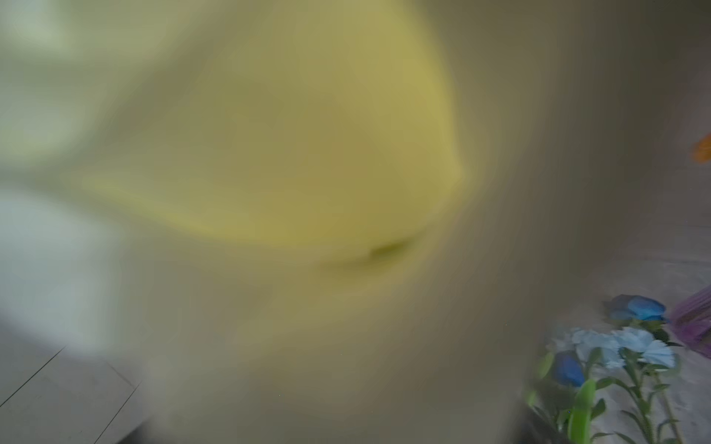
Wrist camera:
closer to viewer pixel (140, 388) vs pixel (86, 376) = pixel (86, 376)
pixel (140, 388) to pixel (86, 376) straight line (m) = 0.073
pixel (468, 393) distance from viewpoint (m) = 0.128
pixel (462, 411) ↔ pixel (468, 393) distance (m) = 0.008
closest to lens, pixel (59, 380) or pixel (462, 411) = pixel (462, 411)
